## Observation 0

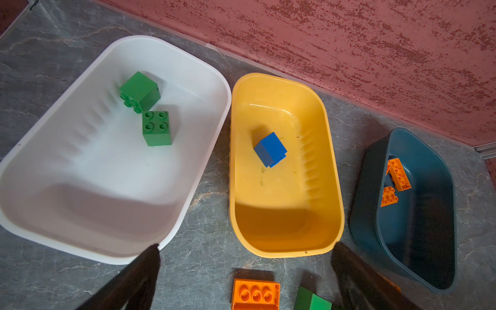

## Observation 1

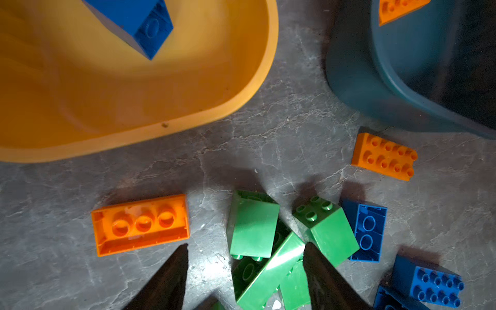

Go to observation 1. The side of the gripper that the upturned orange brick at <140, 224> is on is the left.
